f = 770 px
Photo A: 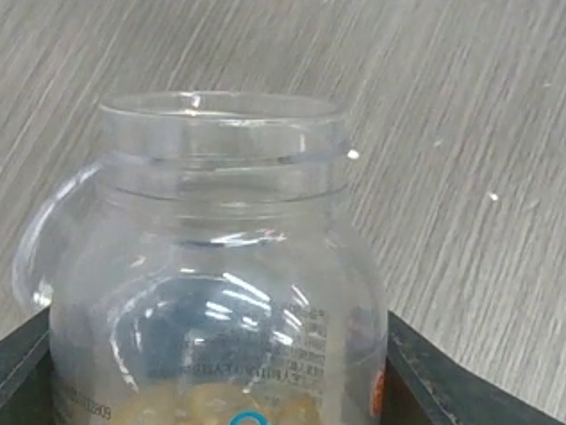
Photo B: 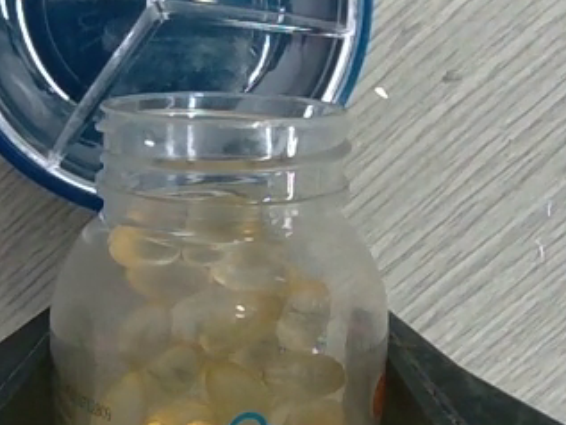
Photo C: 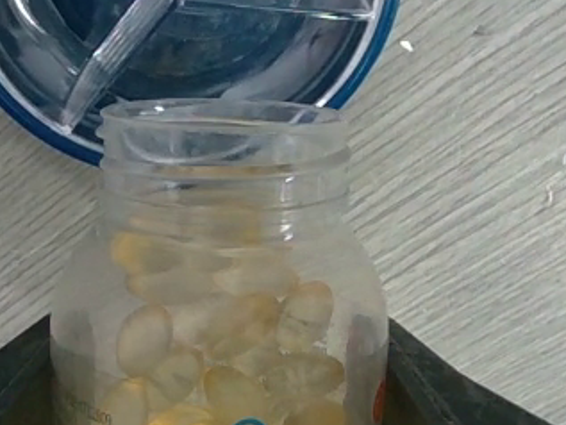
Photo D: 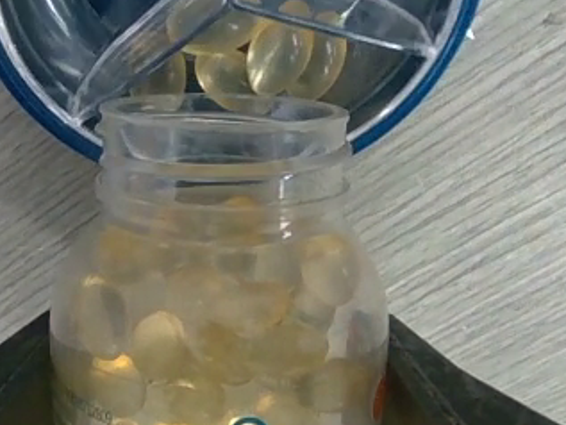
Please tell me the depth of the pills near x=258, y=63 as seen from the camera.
Close to 11.5 cm.
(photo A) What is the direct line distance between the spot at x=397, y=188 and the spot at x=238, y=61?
I get 9.5 cm.
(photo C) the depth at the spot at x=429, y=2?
I'd say 14.9 cm.
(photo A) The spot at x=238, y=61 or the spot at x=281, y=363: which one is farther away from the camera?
The spot at x=238, y=61 is farther.
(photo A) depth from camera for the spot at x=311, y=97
Depth: 35.3 cm.
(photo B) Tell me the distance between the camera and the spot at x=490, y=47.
Approximately 16.2 cm.
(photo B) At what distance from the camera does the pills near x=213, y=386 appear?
Depth: 9.4 cm.
